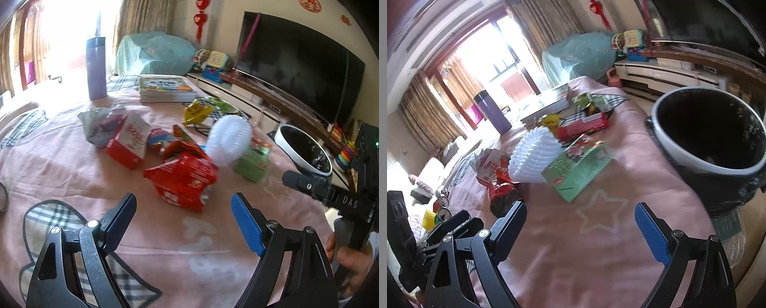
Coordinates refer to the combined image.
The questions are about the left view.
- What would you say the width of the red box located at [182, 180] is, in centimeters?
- 7.0 cm
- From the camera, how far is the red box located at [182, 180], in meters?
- 0.154 m
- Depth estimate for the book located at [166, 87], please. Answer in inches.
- 15.4 in
